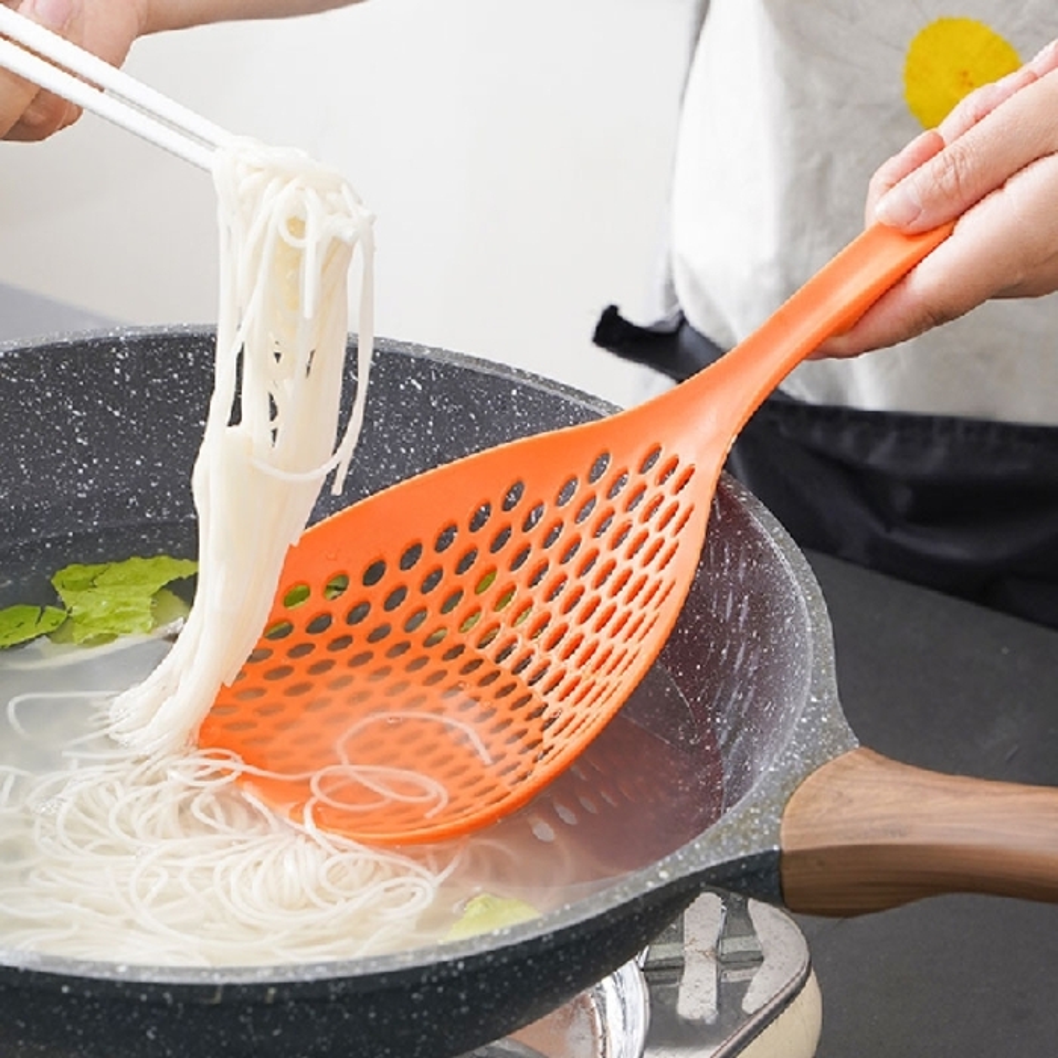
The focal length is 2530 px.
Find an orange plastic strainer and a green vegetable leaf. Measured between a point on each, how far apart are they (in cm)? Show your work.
Orange plastic strainer: at (507, 596), depth ~ 79.6 cm
Green vegetable leaf: at (117, 596), depth ~ 84.0 cm
Gap in the image plane ~ 13.0 cm
Depth gap = 84.0 - 79.6 = 4.4 cm
Total distance = sqrt(gap in the image plane**2 + depth gap**2) = sqrt(13.0**2 + 4.4**2) = 13.7 cm
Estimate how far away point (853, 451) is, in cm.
94.6
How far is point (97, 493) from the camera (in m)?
0.864
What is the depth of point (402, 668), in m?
0.796
